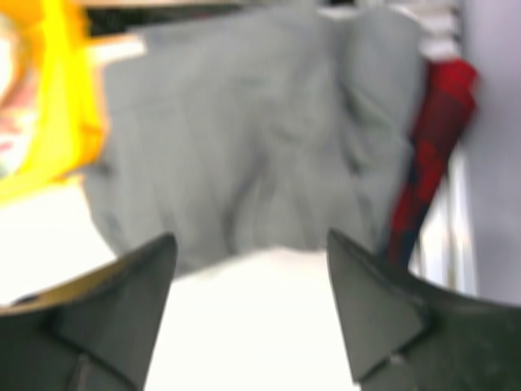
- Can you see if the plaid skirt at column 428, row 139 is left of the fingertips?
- No
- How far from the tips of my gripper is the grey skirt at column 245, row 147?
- About 11.5 centimetres
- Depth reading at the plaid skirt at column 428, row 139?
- About 29.2 centimetres
